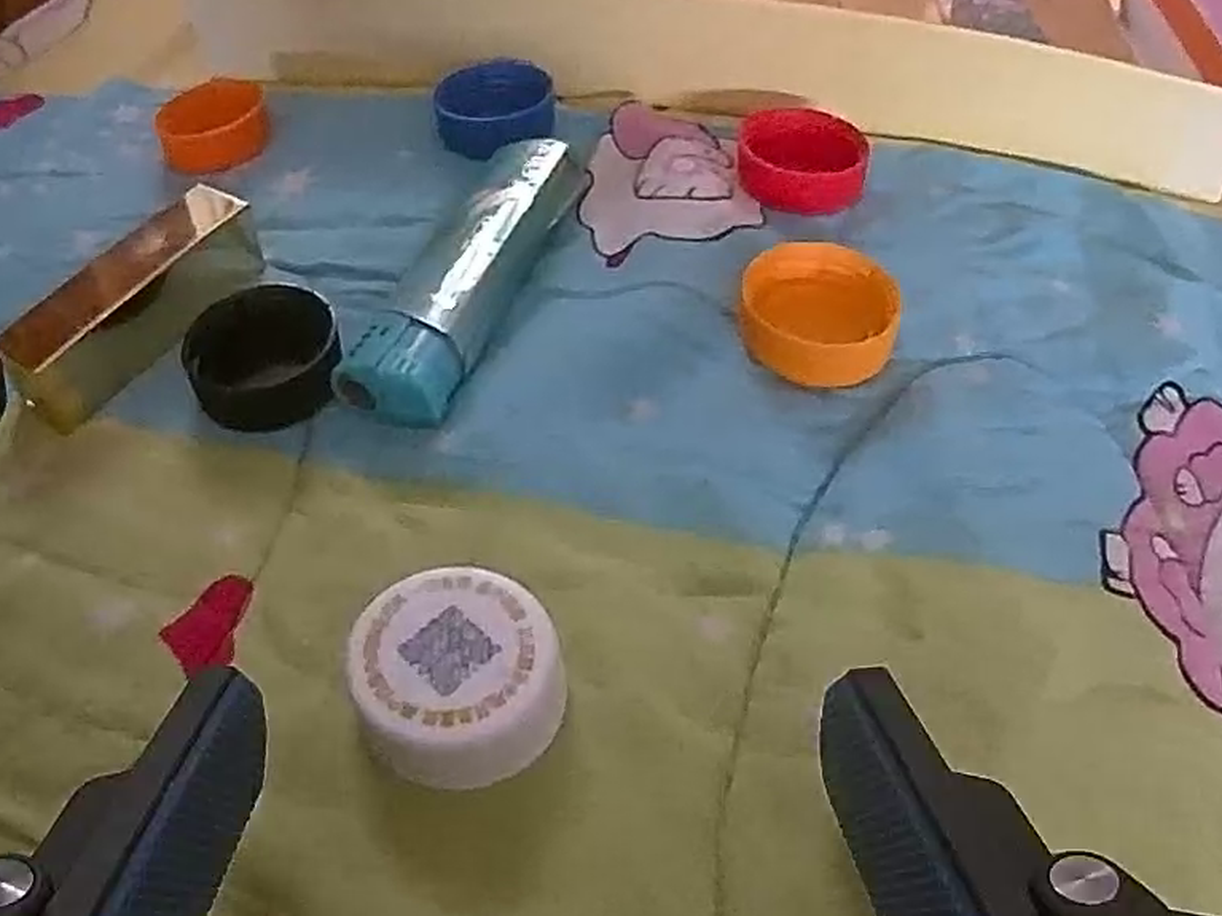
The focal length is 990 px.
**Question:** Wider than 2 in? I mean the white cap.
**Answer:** no

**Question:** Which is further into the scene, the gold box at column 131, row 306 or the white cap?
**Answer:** gold box

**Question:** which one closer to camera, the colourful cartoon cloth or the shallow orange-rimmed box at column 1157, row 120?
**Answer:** colourful cartoon cloth

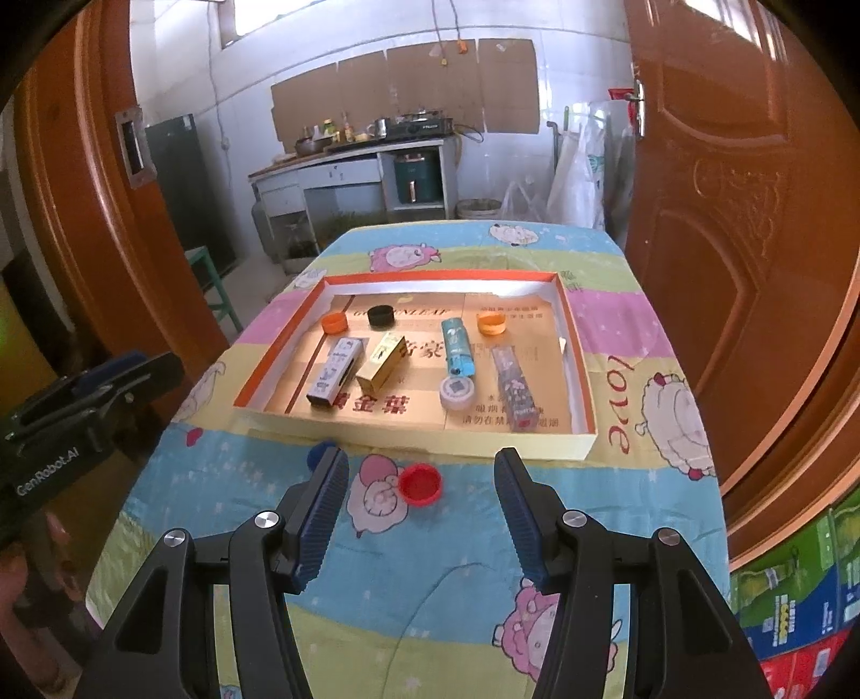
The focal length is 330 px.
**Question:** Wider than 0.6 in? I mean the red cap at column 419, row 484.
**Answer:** yes

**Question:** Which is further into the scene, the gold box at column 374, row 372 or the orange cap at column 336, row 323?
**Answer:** orange cap

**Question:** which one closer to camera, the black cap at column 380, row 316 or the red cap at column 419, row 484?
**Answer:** red cap

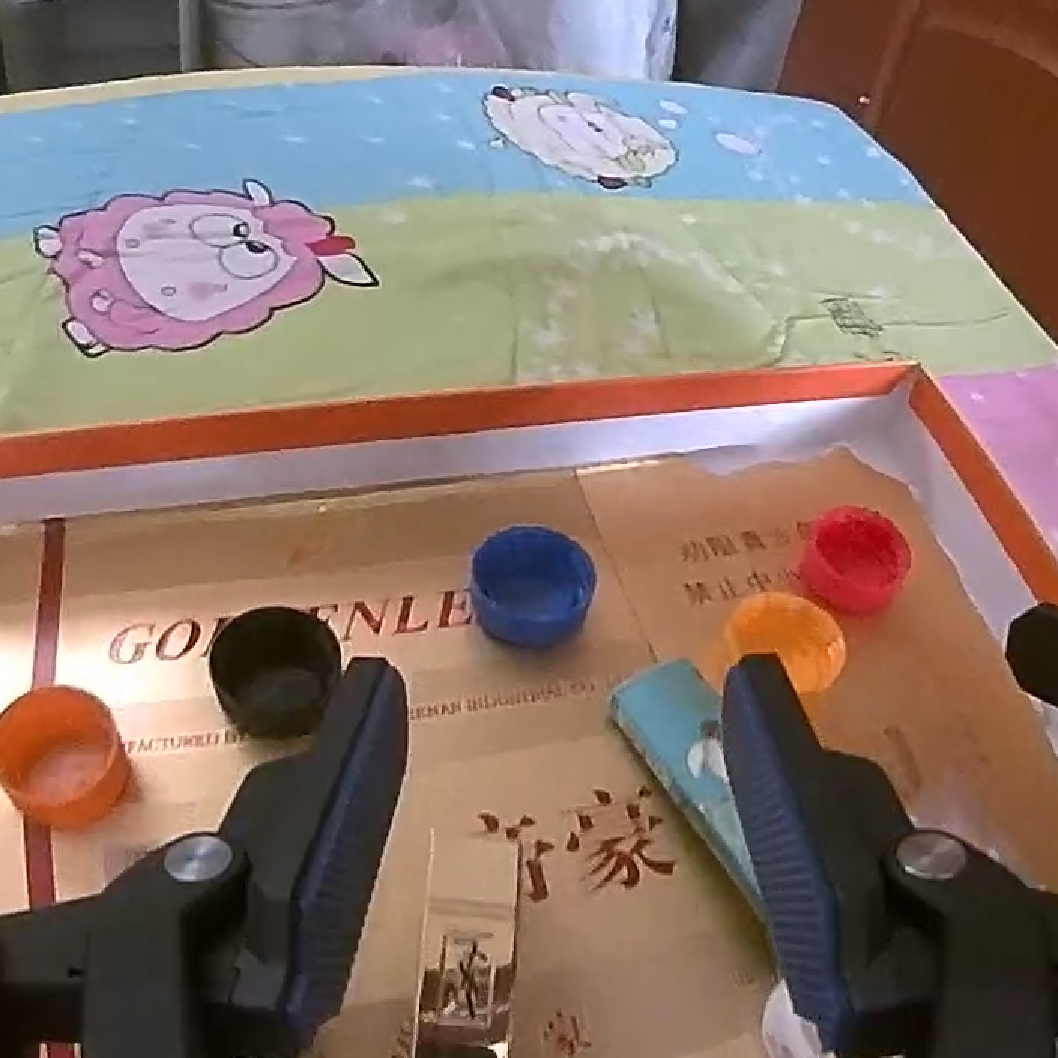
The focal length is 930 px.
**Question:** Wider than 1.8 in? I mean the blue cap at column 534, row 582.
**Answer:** no

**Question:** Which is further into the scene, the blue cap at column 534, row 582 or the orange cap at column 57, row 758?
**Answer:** blue cap

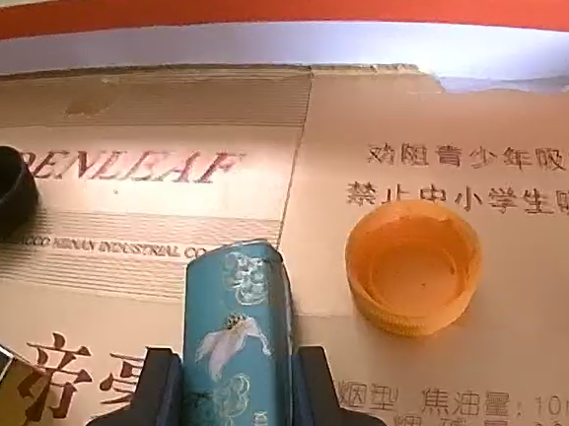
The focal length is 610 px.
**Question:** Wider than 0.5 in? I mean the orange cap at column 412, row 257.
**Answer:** yes

